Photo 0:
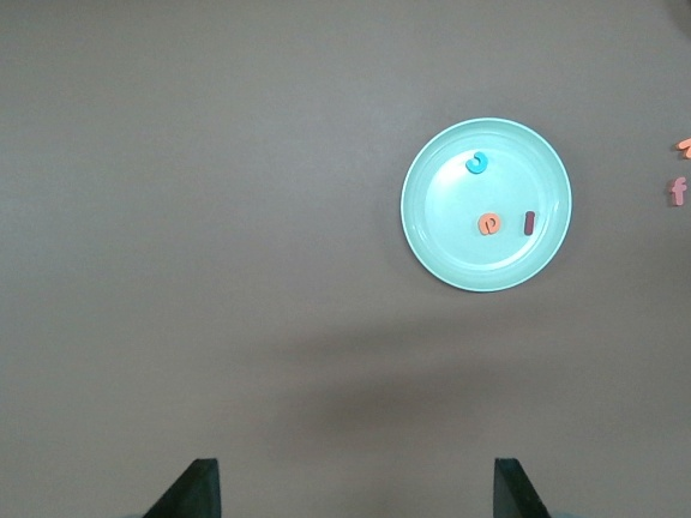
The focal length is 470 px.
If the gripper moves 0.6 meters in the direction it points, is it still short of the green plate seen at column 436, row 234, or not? No
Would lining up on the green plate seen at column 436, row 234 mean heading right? Yes
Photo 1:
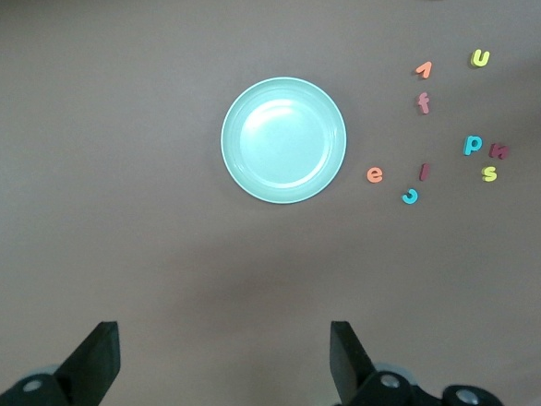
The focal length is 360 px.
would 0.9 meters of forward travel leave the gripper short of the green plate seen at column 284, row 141 No
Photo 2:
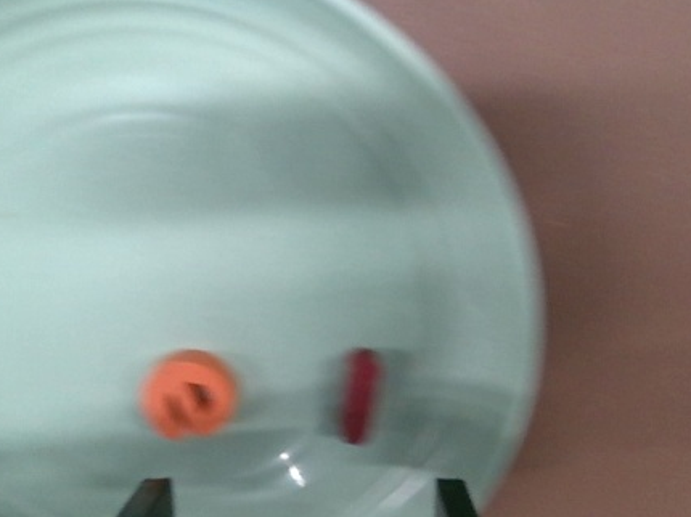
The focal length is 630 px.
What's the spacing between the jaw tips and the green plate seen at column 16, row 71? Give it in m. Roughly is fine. 0.13 meters
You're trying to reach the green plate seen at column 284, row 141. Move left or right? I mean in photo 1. Right
